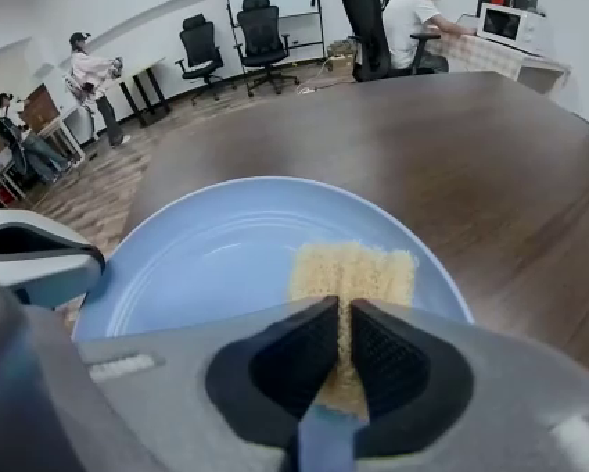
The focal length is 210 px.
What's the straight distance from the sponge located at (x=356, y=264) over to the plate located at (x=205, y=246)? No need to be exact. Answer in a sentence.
The straight-line distance between the sponge located at (x=356, y=264) and the plate located at (x=205, y=246) is 0.12 m.

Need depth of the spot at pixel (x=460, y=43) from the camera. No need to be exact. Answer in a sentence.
From where the picture was taken, the spot at pixel (x=460, y=43) is about 0.78 m away.

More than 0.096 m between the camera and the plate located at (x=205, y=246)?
Yes

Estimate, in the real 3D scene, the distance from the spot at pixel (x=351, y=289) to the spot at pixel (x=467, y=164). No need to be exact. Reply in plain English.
Straight-line distance, the spot at pixel (x=351, y=289) to the spot at pixel (x=467, y=164): 0.18 m.

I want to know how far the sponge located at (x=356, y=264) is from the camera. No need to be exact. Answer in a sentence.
The sponge located at (x=356, y=264) appears at a camera distance of 0.12 m.

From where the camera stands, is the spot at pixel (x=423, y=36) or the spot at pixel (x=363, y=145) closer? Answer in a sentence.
Of the spot at pixel (x=423, y=36) and the spot at pixel (x=363, y=145), the shallower in depth is the spot at pixel (x=363, y=145).

